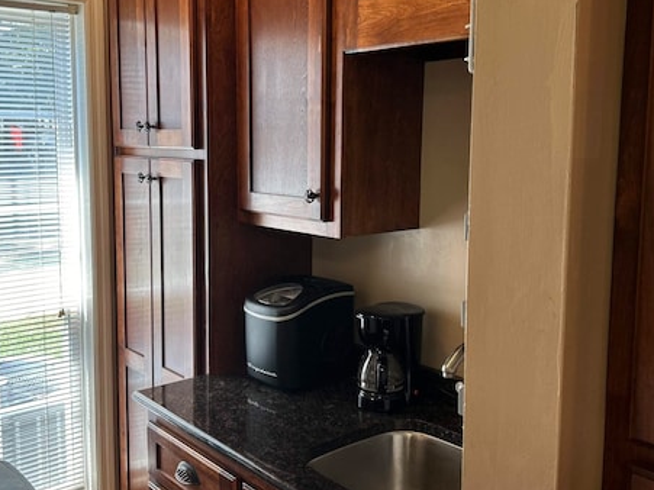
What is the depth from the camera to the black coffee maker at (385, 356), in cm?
187.7
